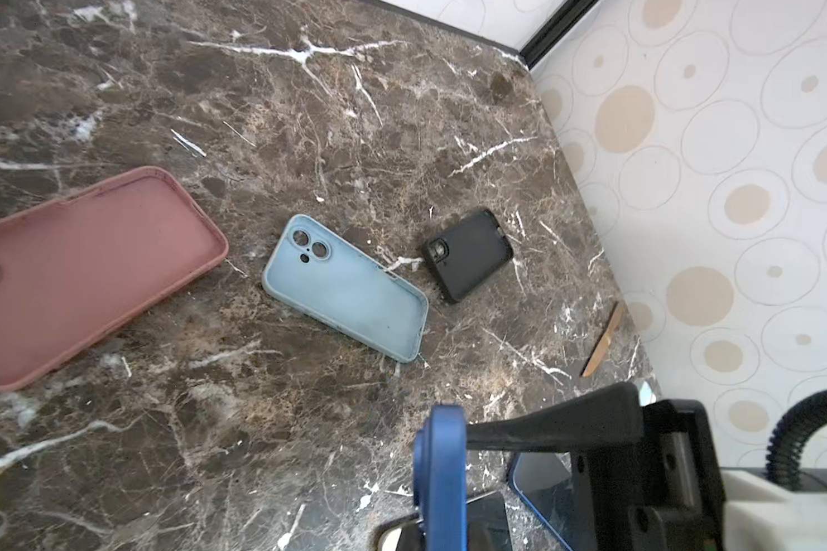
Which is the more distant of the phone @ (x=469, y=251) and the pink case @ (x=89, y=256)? It's the phone.
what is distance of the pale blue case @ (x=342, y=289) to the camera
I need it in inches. It's roughly 13.2 in from the lens.
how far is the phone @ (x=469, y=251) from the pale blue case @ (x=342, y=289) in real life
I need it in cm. That's roughly 18.0 cm.
